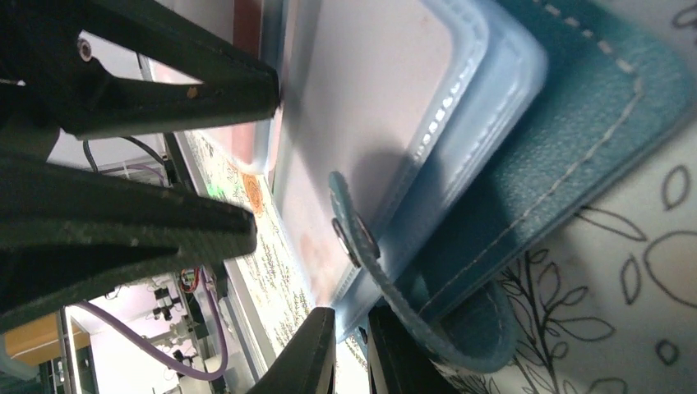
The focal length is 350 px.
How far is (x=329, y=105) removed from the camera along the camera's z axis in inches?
3.28

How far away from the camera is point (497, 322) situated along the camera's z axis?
0.06m

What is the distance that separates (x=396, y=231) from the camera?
0.07 m

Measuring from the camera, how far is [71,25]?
0.10 m

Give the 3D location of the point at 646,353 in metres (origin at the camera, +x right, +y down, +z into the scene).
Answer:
(0.038, 0.020, 0.045)

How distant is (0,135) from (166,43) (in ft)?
0.18

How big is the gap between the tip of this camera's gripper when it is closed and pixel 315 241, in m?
0.03

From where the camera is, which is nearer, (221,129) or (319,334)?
(319,334)

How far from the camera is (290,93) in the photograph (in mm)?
101

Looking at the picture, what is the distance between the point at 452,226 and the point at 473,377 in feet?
0.12

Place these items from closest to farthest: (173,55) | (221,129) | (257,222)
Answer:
(173,55), (221,129), (257,222)

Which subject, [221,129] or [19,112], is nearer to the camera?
[19,112]

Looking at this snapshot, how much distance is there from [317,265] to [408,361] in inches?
2.33

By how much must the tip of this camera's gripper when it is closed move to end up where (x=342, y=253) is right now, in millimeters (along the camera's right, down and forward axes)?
(-4, -19, 2)

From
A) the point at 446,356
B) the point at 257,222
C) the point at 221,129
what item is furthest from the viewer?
the point at 257,222

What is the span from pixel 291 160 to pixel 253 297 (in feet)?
0.59

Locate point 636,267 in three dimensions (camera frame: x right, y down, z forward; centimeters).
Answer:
(3.5, 0.8, 4.3)

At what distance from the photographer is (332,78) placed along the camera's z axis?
79mm

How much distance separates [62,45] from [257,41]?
0.173 feet

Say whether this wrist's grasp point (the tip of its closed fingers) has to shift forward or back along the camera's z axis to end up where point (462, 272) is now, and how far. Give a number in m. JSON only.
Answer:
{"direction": "back", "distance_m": 0.030}

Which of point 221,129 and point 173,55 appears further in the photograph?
point 221,129

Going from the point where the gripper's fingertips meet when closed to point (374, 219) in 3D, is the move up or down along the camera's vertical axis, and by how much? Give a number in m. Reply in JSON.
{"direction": "up", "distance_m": 0.030}

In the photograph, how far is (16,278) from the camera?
0.08 meters

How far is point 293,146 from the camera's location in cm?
11.0

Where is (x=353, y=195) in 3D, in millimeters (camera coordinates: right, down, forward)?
(1, -1, 83)

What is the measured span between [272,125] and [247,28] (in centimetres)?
2.9

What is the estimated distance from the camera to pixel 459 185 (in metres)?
0.06
